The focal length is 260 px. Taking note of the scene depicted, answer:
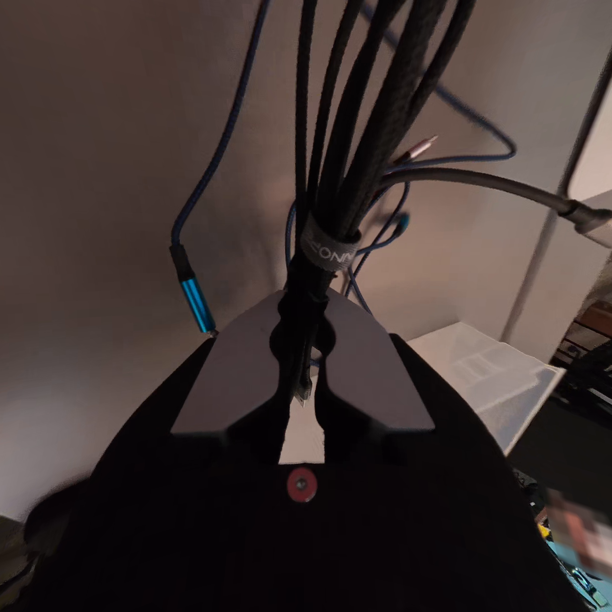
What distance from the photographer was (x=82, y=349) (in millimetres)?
172

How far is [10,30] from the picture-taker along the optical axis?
100 millimetres

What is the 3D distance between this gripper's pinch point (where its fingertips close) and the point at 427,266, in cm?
16.2

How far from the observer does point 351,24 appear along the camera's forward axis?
74 mm

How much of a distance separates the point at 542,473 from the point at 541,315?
789 mm

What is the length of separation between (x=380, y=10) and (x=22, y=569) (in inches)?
90.25

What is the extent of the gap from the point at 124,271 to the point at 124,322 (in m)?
0.037

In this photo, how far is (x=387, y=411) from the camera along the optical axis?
68 mm

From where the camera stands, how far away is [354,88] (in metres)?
0.067

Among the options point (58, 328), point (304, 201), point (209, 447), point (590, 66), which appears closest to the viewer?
point (209, 447)

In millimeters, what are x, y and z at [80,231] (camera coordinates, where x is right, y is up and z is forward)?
(-123, 41, 140)

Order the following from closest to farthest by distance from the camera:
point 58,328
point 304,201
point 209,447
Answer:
point 209,447, point 304,201, point 58,328

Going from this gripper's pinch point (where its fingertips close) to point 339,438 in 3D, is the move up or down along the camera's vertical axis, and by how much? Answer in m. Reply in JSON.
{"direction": "down", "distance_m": 0.046}

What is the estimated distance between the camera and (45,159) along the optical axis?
121 millimetres

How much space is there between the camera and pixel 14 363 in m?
0.161

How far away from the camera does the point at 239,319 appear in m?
0.104

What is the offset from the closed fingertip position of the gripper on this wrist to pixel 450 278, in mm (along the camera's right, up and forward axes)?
(155, 22, 128)

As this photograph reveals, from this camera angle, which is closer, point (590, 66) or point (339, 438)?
point (339, 438)

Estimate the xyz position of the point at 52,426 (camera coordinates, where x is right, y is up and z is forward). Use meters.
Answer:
(-0.190, -0.090, 0.192)

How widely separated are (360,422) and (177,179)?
6.05 inches

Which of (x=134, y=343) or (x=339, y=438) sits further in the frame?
(x=134, y=343)

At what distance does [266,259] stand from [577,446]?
97.6 cm

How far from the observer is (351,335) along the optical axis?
9.5 cm

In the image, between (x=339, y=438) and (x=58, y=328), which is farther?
(x=58, y=328)

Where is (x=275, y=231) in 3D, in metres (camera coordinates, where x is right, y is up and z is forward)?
(-0.021, 0.052, 0.179)

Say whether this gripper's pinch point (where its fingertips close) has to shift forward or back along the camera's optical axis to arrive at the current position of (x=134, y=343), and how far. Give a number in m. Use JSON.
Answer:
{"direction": "forward", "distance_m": 0.039}
